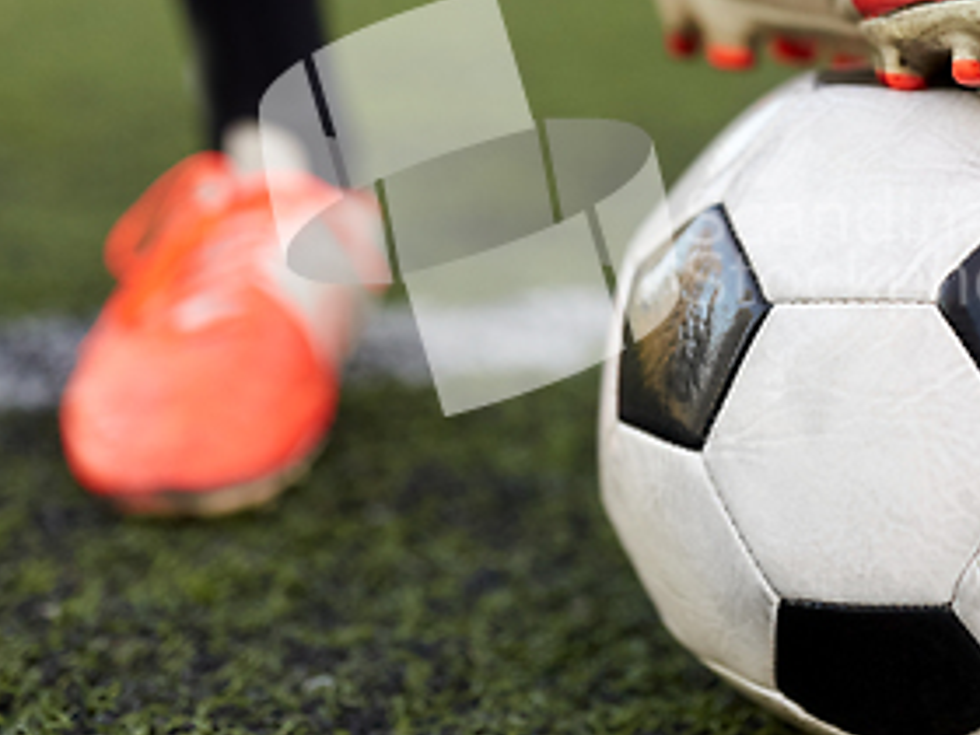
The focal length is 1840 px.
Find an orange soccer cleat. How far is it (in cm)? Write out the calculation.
Position in the image: (211, 344)
Endpoints: (159, 512), (274, 141)
Apparent size = √((274 − 159)² + (512 − 141)²) = 388 px
Actual size ≈ 16.3 cm
Depth = focal length × actual size ÷ apparent size = 1840 × 16.3 ÷ 388 = 77.3 cm
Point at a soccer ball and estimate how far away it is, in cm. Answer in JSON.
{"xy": [957, 411], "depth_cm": 53.7}
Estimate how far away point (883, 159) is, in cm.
57.8
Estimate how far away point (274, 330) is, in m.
0.787
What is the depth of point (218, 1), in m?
0.833
